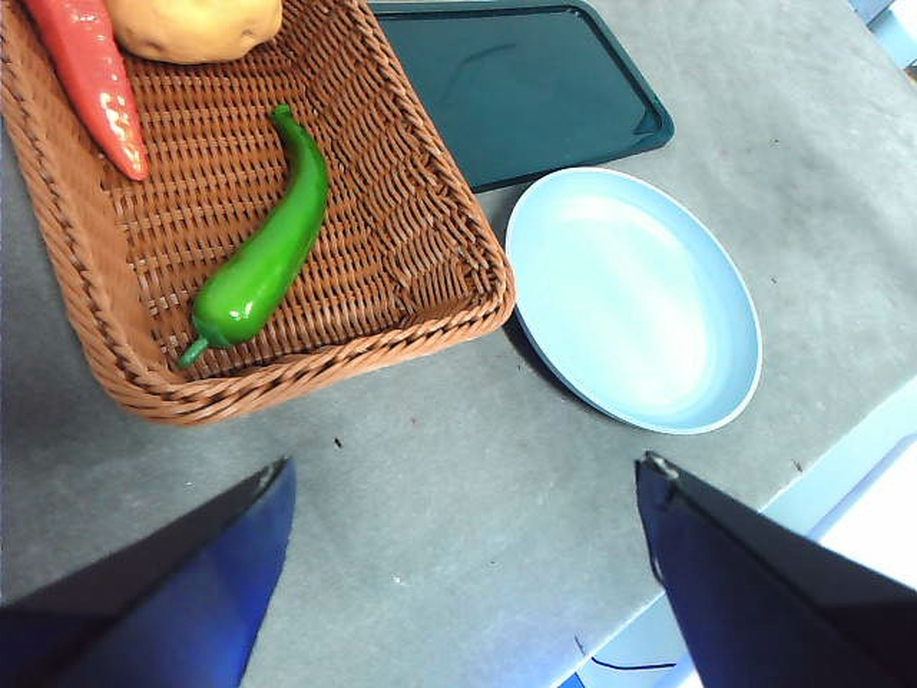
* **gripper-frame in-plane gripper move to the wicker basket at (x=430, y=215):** left 0.021 metres / up 0.013 metres
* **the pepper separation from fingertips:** 0.211 metres
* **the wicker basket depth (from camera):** 0.357 metres
